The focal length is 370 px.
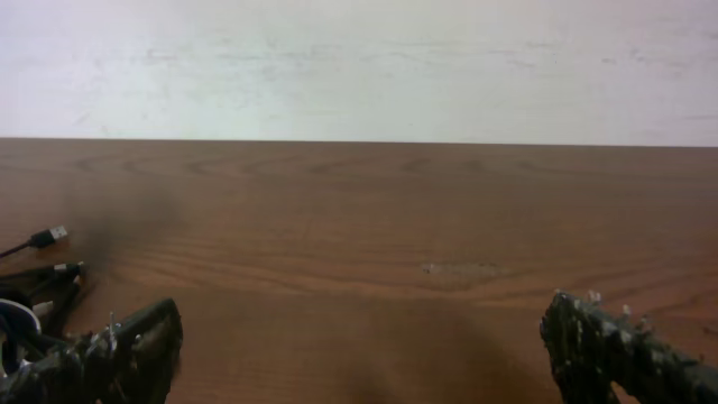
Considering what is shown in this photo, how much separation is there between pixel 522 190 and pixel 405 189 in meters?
0.148

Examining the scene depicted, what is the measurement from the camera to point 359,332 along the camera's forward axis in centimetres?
28.9

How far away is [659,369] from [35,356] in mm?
354

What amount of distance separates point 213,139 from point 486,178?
0.459 m

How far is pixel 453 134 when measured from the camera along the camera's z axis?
0.584 meters

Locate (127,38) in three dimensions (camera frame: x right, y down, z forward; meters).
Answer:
(-0.361, -0.256, 0.570)

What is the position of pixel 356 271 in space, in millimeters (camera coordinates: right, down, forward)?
(1, 67, 348)

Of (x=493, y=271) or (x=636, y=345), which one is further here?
(x=493, y=271)

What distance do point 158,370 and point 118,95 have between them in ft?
2.243

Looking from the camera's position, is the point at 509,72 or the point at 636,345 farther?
the point at 509,72

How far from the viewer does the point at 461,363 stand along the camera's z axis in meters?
0.263

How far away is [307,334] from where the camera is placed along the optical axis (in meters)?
0.288

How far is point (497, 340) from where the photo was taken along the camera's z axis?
27.7cm

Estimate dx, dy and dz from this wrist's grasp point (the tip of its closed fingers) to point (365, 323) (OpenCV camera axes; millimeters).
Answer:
(8, 65, 201)

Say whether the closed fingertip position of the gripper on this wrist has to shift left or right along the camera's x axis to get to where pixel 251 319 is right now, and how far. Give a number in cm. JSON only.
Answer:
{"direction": "left", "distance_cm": 8.7}

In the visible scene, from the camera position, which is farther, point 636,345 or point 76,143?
point 76,143

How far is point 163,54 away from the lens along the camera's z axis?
0.575m

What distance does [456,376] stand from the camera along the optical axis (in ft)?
0.835

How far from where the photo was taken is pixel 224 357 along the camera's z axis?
0.897 feet

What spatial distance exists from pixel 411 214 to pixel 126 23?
1.736ft

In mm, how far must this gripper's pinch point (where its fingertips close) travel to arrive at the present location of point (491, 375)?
205

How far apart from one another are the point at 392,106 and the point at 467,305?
0.358 meters

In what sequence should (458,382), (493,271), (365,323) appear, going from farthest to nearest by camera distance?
(493,271) → (365,323) → (458,382)

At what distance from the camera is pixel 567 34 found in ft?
1.637

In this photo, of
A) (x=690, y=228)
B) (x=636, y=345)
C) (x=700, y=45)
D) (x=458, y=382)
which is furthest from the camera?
(x=700, y=45)

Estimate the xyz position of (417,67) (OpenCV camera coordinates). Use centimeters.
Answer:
(9.3, -19.7, 54.1)

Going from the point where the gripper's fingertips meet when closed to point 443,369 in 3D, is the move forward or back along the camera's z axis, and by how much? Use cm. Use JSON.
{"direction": "forward", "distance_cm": 16.4}
